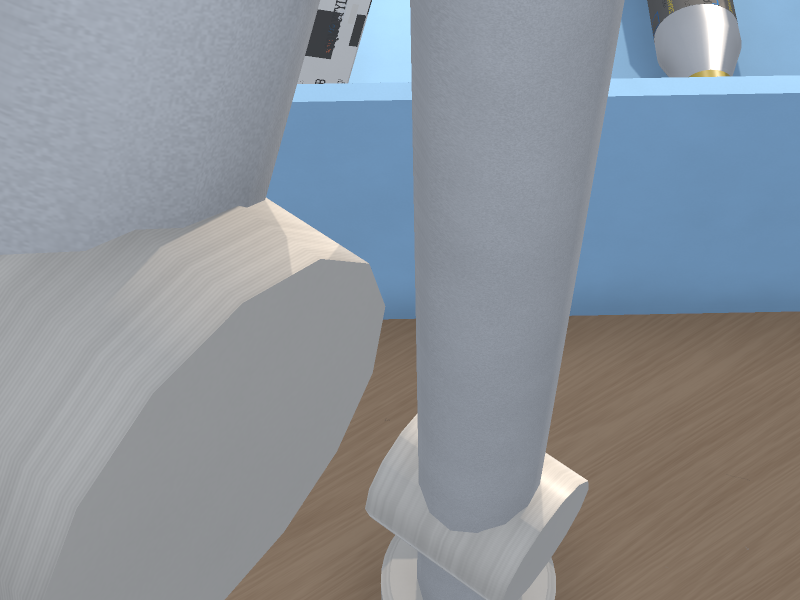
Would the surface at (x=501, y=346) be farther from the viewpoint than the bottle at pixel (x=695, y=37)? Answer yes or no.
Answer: No
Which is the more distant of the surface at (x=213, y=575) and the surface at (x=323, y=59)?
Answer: The surface at (x=323, y=59)
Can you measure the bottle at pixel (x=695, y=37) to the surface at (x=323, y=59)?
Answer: ~0.220 m
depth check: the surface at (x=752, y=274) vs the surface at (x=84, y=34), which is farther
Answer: The surface at (x=752, y=274)
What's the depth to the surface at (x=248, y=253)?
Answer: ~0.139 m
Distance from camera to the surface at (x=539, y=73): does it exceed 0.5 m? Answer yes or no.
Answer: No
